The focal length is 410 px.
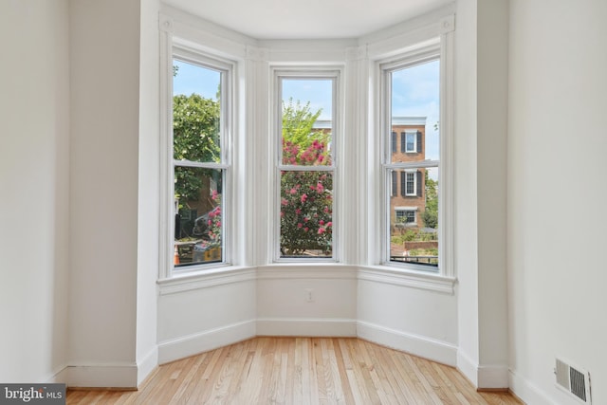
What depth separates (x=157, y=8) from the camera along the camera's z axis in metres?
3.08

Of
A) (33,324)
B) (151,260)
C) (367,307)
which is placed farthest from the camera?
(367,307)

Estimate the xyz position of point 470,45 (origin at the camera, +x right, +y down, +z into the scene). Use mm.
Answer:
(1170, -1100, 2848)

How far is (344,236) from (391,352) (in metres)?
1.08

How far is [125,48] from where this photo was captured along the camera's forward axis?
108 inches

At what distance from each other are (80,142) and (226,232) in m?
1.47

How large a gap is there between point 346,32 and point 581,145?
7.46 feet

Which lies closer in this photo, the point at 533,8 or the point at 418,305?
the point at 533,8

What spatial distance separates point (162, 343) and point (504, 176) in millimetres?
2770

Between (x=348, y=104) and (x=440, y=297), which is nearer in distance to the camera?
(x=440, y=297)

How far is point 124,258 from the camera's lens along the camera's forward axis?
275 centimetres

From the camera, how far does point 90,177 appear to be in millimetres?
2738

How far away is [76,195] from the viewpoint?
2.73 m

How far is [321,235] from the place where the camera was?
395cm

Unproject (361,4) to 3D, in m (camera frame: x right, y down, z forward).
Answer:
(0.45, -1.52, 3.12)

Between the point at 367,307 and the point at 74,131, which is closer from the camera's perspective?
the point at 74,131

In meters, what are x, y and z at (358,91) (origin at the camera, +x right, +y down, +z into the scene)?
(0.51, -1.03, 3.78)

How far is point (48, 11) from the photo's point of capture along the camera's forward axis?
2.51 metres

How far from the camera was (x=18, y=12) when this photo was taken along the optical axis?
7.35ft

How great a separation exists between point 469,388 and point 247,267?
6.60 ft

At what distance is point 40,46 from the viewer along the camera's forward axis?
243 centimetres

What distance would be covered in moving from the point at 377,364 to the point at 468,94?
213 cm

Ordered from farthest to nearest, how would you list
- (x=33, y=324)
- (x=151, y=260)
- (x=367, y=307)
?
(x=367, y=307) > (x=151, y=260) > (x=33, y=324)
